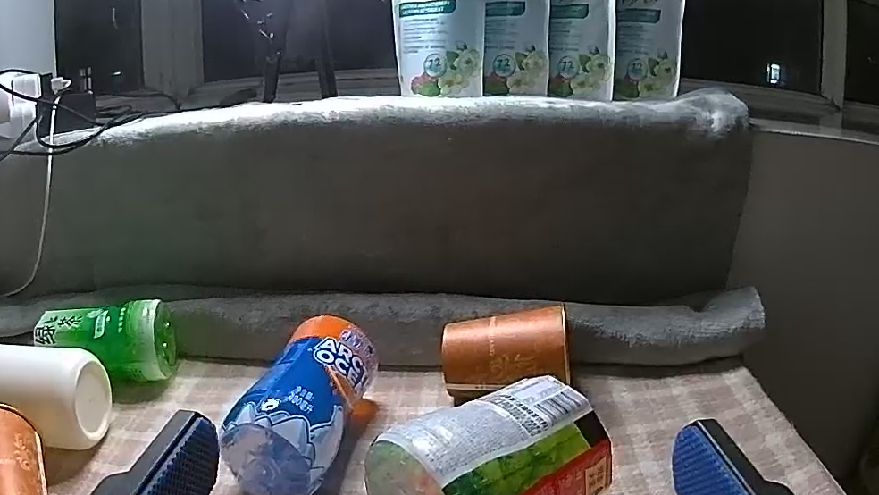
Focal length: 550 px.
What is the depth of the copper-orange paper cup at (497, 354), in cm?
36.2
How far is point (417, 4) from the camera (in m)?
0.489
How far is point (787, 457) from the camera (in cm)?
29.1
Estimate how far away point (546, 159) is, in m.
0.412
